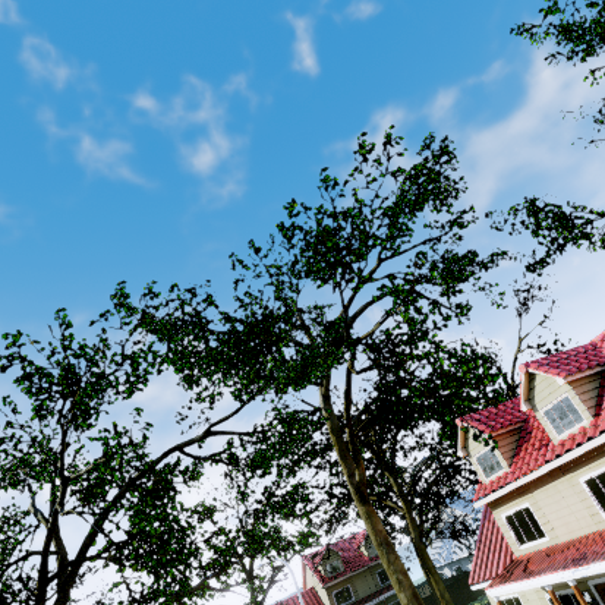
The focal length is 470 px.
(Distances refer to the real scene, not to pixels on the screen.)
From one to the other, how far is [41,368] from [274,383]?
5.64 m

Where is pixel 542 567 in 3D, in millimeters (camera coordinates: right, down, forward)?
(8265, 9054, 15955)

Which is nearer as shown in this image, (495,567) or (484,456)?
(484,456)

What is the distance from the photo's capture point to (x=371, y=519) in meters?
26.7

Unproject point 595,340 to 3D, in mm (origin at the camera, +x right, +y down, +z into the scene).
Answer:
(11841, 1527, 18297)

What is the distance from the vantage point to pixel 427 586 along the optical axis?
56275 millimetres

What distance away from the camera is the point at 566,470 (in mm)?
16145

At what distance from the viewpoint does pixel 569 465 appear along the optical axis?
1598cm

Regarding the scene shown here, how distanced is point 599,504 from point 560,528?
2.28 m

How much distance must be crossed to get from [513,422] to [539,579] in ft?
19.7

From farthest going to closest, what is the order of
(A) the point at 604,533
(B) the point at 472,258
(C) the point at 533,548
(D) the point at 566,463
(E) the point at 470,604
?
1. (E) the point at 470,604
2. (B) the point at 472,258
3. (C) the point at 533,548
4. (D) the point at 566,463
5. (A) the point at 604,533

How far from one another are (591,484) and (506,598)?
32.2 feet

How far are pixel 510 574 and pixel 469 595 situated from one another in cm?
3325

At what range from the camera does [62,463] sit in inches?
422

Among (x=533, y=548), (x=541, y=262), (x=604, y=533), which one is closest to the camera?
(x=604, y=533)

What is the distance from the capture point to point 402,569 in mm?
25191

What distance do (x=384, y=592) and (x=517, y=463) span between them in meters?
35.7

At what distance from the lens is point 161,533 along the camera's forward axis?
44.9 ft

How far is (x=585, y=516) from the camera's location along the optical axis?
15.7 meters

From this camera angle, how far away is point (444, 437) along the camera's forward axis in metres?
28.0

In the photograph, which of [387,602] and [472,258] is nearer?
[472,258]

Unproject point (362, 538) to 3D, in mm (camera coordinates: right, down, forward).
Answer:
(6168, 23495, 47512)

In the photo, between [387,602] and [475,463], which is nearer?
[475,463]
